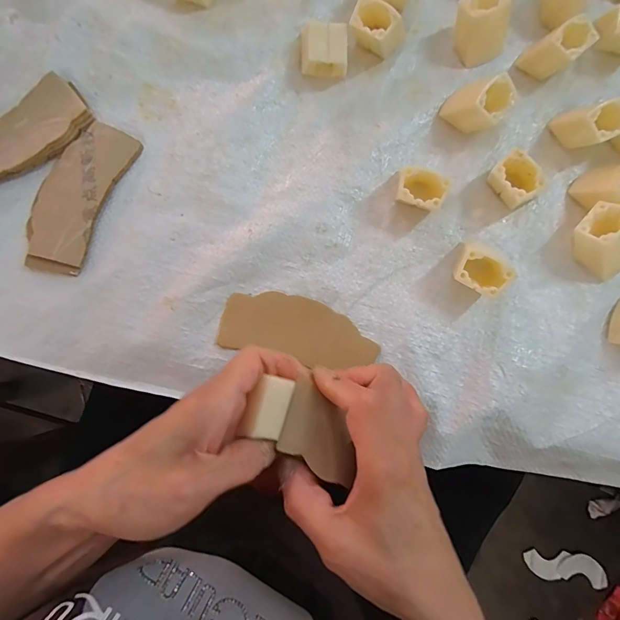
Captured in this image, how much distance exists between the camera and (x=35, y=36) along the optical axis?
32.5 centimetres

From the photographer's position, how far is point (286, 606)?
250 mm

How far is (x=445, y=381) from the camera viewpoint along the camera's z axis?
0.938 feet

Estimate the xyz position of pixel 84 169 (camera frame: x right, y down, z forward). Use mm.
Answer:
(-171, -107, 302)

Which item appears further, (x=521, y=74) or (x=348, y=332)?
(x=521, y=74)

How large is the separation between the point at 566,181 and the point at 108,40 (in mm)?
383

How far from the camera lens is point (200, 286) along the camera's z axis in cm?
28.9

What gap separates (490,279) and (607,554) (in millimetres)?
1011

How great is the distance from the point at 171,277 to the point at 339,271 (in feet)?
0.41

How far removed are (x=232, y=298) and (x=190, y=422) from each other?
0.12 m

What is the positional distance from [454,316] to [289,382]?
147 mm

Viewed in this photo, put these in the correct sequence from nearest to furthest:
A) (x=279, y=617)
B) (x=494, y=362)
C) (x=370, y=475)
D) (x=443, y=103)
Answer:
(x=370, y=475), (x=279, y=617), (x=494, y=362), (x=443, y=103)

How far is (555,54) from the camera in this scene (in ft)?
1.00

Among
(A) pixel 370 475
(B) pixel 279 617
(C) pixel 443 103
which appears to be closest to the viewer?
(A) pixel 370 475

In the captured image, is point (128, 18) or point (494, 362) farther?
point (128, 18)

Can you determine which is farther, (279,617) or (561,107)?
(561,107)

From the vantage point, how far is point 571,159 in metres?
0.32

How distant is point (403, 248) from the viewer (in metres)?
0.30

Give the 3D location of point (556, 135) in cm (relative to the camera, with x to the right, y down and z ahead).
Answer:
(19.6, -13.9, 31.7)

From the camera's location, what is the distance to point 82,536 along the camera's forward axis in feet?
0.64

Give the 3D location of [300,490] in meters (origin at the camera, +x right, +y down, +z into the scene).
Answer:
(-0.005, 0.094, 0.207)

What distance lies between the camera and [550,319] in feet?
0.95

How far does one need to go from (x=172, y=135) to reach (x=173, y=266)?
0.11m
